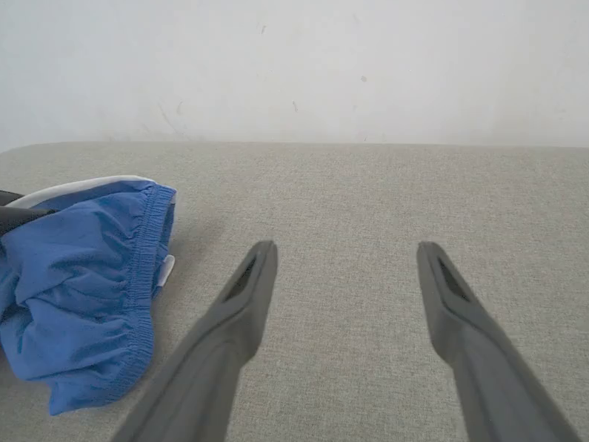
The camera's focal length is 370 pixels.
<question>For this image, determine the depth of the gathered waistband at pixel 147,265.
A. 0.31 meters
B. 0.22 meters</question>
<answer>A</answer>
<question>The point at 56,89 is further than the white wall at pixel 351,36 by how much?
A. 0.12 meters
B. 0.23 meters</question>
<answer>B</answer>
<question>Is the camera more than 0.2 meters away from the point at 438,192?
A. No
B. Yes</question>
<answer>B</answer>
